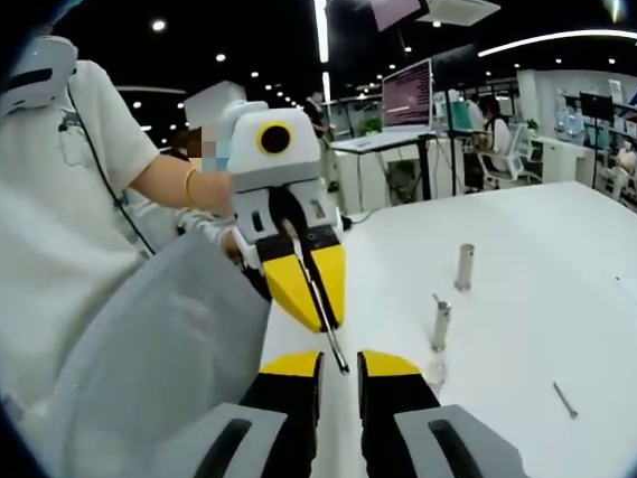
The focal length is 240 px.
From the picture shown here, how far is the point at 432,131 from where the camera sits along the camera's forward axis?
57.3 cm

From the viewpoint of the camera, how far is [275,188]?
0.192 m

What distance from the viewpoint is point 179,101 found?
11.870 ft

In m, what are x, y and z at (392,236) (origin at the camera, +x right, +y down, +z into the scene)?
(0.147, -0.005, 0.457)

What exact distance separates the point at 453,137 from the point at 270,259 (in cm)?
197.4

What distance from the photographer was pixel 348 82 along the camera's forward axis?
4643 millimetres

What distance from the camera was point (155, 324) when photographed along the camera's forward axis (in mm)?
201

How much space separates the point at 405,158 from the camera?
1.989m

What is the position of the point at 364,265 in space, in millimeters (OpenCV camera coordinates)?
(76, 45, 389)

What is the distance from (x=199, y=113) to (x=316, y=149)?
4.836 m

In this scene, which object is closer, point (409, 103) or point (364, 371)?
point (364, 371)

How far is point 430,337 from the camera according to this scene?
0.227 m

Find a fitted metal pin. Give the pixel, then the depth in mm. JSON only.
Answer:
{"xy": [440, 324], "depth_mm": 190}

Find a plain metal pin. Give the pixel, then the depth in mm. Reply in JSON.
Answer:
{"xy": [465, 265], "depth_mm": 259}

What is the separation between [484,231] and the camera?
391mm

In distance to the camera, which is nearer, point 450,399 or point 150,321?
point 450,399

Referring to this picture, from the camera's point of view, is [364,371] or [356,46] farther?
[356,46]

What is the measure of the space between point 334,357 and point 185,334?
172 mm

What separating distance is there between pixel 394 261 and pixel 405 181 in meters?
2.148

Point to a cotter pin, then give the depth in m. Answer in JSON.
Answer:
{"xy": [319, 299], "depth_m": 0.121}
